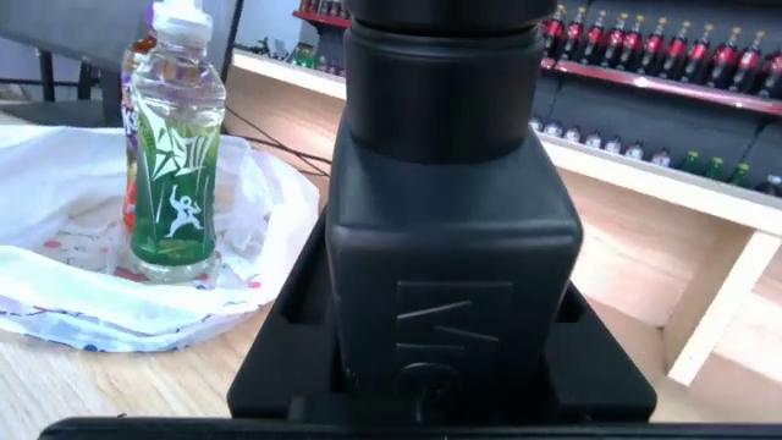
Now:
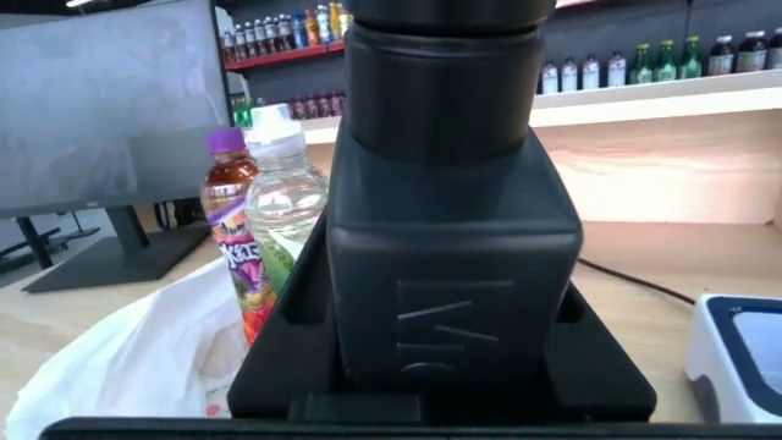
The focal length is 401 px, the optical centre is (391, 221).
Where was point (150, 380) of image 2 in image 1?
[13, 196]
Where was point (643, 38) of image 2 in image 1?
[697, 147]
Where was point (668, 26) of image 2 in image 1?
[728, 146]
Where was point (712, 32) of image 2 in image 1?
[766, 169]
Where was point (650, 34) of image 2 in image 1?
[706, 147]
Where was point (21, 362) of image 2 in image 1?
out of view
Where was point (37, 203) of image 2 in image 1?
[47, 40]
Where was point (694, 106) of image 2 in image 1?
[616, 178]
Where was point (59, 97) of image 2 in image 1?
out of view
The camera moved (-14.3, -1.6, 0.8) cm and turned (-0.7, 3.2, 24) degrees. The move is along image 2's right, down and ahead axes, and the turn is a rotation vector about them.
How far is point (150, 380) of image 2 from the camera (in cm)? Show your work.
Match in image 1: (13, 196)
Lens distortion: small
With the camera's turn undone = (13, 196) rotated by (0.7, -3.2, -24) degrees = (-7, 359)
Parallax in x = -7 - 150 = -157 px
Pixels from centre = -7 - 391 = -398 px
Depth = (focal length · move right - pixels from centre · move ahead) / parallax = (401 · (-14.3) - (-398) · 0.8) / (-157) = (-5734.3 - (-318.4)) / (-157) = -5415.9 / (-157) = 34.5 cm
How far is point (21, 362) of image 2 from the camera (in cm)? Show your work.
Match in image 1: out of view, so can't triangulate
Estimated depth ≈ 47.8 cm
